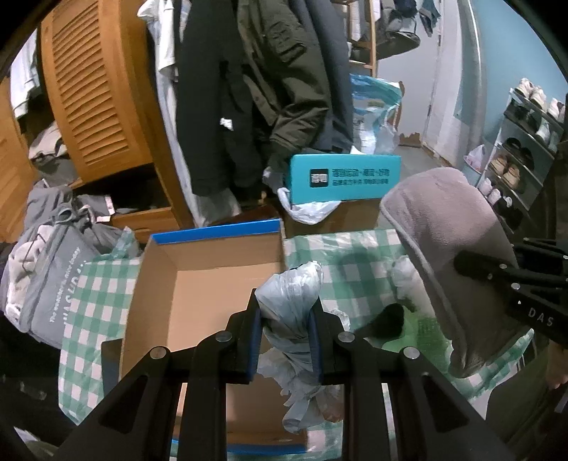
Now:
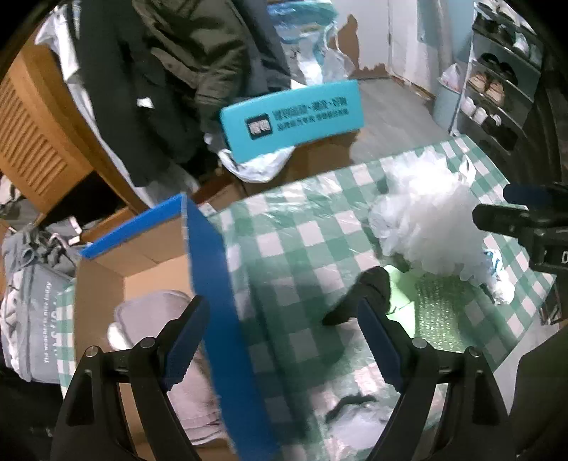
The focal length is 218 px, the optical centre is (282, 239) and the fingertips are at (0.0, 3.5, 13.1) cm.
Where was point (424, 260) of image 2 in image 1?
[425, 305]
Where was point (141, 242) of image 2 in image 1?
[216, 245]
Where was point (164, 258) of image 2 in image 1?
[221, 264]
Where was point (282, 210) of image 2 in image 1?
[333, 251]
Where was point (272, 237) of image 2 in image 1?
[325, 269]
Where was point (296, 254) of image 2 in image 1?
[340, 285]
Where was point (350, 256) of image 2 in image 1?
[376, 294]
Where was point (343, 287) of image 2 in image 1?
[370, 315]
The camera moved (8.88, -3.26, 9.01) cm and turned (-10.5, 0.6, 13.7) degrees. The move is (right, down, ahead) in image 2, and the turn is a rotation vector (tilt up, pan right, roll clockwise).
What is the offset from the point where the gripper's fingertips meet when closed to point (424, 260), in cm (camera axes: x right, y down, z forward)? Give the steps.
In image 1: (425, 305)
Lens distortion: too large to triangulate
Depth ≈ 19.4 cm
Right of the camera ≈ 14.9 cm
Down from the camera ≈ 2.3 cm
From the fingertips = (right, down, depth) − fingertips = (14.9, 2.3, 19.4) − (0.0, 3.5, 13.1) = (14.9, -1.2, 6.3) cm
Between the fingers? no
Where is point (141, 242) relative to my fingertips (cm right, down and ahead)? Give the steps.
In image 1: (216, 245)
Lens distortion: too large to triangulate
Depth ≈ 25.9 cm
Right of the camera ≈ -19.9 cm
Down from the camera ≈ 0.5 cm
From the fingertips = (right, down, depth) − fingertips = (-19.9, 0.5, 25.9) − (0.0, 3.5, 13.1) = (-19.9, -3.0, 12.8) cm
Between the fingers? no
